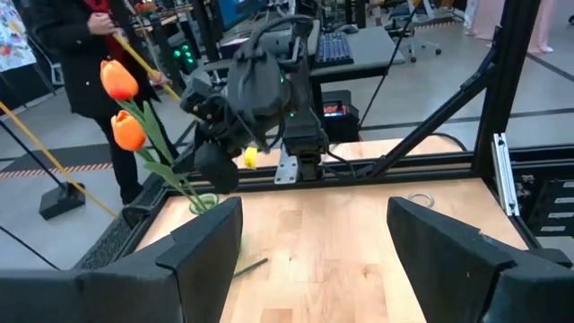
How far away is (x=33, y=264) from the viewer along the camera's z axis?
189.4cm

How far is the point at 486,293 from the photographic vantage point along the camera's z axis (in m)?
0.06

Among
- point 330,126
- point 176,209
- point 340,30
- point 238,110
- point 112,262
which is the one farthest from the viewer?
point 330,126

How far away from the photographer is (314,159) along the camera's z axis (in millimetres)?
642

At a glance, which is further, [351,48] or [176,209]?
[351,48]

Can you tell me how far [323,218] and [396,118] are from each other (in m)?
2.19

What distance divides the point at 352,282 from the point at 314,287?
2.40 inches

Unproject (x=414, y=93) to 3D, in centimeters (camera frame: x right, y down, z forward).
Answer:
(124.7, -70.3, 288.0)

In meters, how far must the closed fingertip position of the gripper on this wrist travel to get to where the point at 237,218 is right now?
0.03

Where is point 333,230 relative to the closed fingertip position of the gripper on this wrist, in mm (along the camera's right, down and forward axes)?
(74, 107, 450)

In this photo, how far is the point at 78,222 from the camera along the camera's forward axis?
2.19 m

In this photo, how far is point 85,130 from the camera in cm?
356.7

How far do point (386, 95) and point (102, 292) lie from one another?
3.17 m

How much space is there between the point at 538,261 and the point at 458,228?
0.02 m

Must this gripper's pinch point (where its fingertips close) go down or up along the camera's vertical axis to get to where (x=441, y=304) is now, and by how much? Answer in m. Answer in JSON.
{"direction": "down", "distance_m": 0.018}

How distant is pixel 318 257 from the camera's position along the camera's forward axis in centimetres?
51.5

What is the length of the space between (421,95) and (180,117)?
259.7 cm

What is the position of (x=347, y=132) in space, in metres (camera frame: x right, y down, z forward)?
(0.364, -0.201, 1.823)

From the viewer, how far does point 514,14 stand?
0.43 m

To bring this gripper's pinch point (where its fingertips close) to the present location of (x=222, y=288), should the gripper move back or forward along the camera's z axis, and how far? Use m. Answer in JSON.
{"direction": "back", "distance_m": 0.024}

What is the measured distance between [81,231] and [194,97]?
7.530 feet

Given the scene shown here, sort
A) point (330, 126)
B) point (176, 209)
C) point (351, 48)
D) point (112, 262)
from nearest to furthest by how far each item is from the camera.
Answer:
point (112, 262) → point (176, 209) → point (351, 48) → point (330, 126)

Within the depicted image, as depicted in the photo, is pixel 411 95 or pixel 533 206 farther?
pixel 411 95

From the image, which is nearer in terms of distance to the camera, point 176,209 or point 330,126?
point 176,209

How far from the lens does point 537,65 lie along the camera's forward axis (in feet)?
9.39

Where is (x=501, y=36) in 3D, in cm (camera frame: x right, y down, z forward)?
(33.4, -20.2, 45.2)

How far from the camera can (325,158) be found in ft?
2.40
